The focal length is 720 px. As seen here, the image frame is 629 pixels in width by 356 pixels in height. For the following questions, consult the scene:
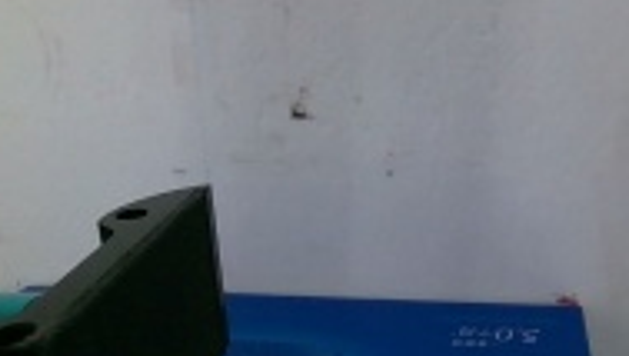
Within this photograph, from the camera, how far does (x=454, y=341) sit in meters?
0.272

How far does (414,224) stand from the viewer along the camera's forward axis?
301 mm

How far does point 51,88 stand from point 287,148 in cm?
10.0

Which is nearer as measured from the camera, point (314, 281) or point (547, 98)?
point (547, 98)

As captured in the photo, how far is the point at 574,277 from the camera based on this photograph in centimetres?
28.9

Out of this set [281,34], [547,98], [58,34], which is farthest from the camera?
[58,34]

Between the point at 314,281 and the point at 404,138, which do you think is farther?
the point at 314,281

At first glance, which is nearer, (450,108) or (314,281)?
(450,108)

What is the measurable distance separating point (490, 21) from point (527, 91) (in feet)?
0.100

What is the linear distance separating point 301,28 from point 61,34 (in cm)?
9.8

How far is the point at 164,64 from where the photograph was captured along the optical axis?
30.9cm

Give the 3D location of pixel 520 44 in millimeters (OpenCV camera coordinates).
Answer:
(79, -51, 270)

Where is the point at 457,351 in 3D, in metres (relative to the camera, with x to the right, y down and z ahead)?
(0.054, 0.065, 0.265)

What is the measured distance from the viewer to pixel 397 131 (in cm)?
29.2

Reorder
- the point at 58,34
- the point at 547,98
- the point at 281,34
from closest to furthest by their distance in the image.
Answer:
the point at 547,98, the point at 281,34, the point at 58,34

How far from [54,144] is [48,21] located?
2.01 inches

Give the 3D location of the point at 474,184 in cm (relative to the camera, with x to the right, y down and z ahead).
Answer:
(6.5, 0.3, 29.0)

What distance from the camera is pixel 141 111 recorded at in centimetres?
31.8

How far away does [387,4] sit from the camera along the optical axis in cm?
27.9

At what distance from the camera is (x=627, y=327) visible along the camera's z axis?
0.948 feet

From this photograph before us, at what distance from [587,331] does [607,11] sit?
0.124 metres

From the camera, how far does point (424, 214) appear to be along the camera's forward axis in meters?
0.299

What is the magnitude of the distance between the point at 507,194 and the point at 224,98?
0.121m
